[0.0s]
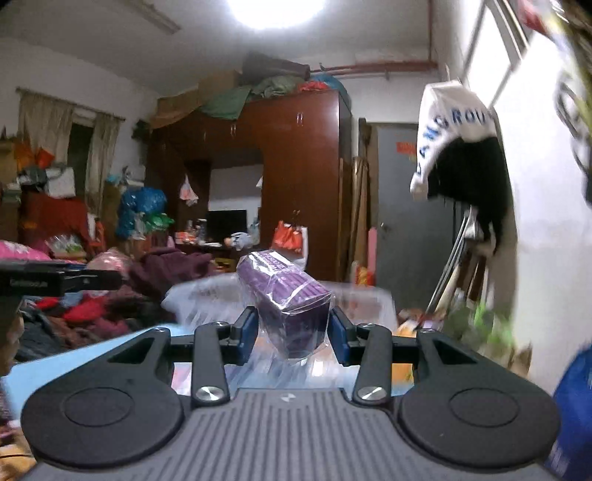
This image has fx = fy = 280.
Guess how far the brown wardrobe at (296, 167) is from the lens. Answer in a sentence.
The camera's distance to the brown wardrobe at (296, 167) comes out to 8.2 feet.

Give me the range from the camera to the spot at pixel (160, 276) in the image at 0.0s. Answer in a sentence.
The camera's distance to the spot at pixel (160, 276) in the image at 0.0s comes out to 3.4 feet.

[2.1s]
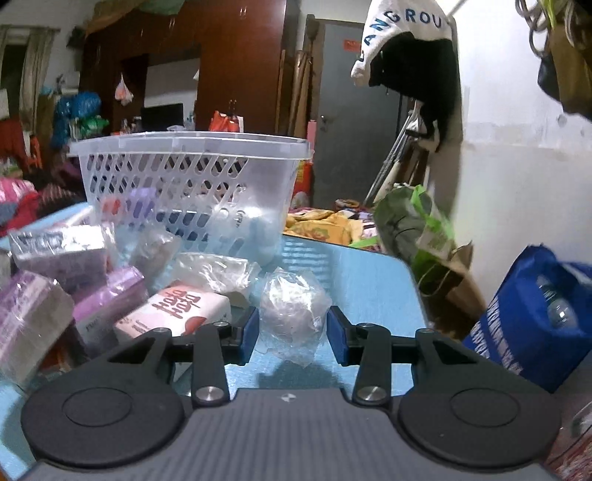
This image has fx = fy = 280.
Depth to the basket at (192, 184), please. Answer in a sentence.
The camera sees the basket at (192, 184) at a depth of 0.8 feet.

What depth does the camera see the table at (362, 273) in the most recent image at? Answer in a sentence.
From the lens, the table at (362, 273) in the most recent image is about 1.0 feet away.

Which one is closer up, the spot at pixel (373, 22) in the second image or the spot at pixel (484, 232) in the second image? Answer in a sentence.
Comparing the spot at pixel (373, 22) in the second image and the spot at pixel (484, 232) in the second image, the smaller distance from the camera belongs to the spot at pixel (484, 232) in the second image.

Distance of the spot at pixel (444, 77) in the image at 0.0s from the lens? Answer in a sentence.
Measured from the camera, the spot at pixel (444, 77) in the image at 0.0s is 6.8 feet away.

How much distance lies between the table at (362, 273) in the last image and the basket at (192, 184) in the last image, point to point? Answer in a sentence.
The straight-line distance between the table at (362, 273) in the last image and the basket at (192, 184) in the last image is 0.7 feet.

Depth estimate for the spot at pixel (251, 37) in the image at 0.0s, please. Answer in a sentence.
Measured from the camera, the spot at pixel (251, 37) in the image at 0.0s is 8.0 feet away.

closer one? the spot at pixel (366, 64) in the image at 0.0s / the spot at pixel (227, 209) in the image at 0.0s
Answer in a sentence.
Of the spot at pixel (366, 64) in the image at 0.0s and the spot at pixel (227, 209) in the image at 0.0s, the shallower in depth is the spot at pixel (366, 64) in the image at 0.0s.

